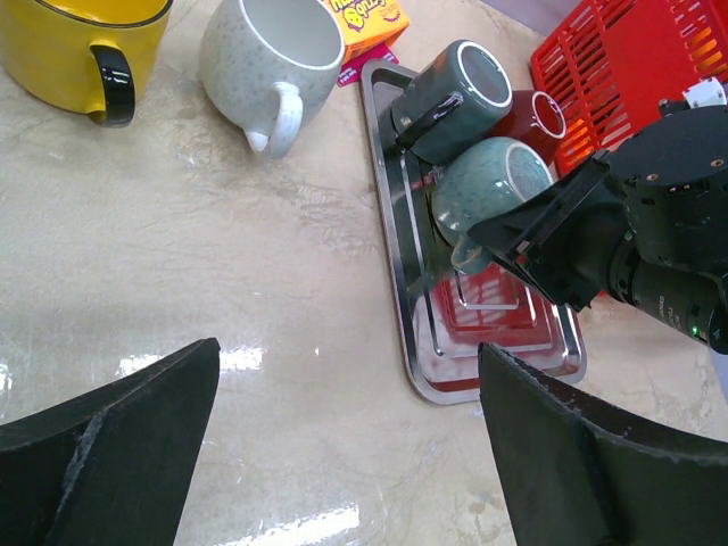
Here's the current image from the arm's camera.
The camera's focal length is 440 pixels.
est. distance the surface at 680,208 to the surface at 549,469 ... 149 millimeters
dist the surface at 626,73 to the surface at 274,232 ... 472 millimeters
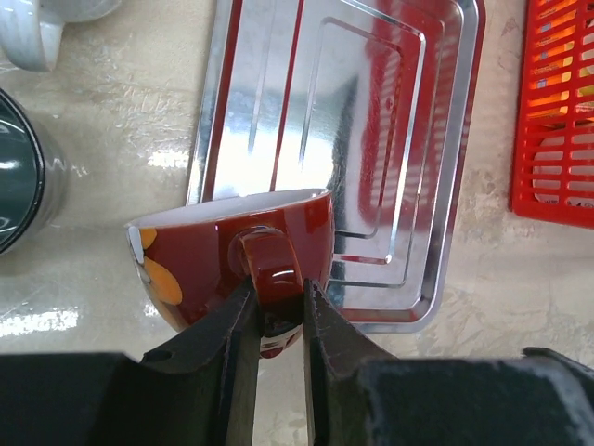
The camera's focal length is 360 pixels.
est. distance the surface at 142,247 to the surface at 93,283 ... 129 millimeters
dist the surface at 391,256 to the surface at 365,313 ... 59 millimeters
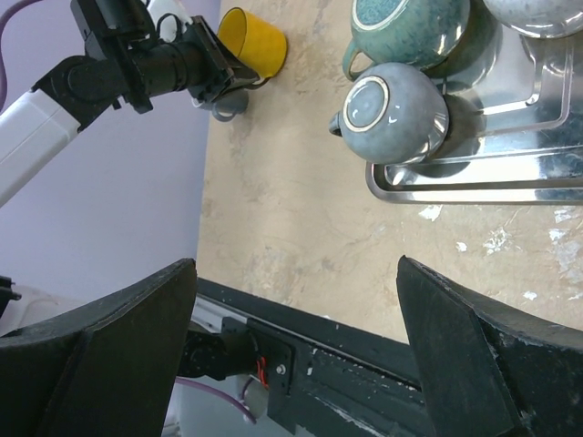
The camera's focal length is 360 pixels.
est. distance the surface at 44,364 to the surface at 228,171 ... 666 millimeters
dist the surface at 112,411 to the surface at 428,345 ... 90 millimeters
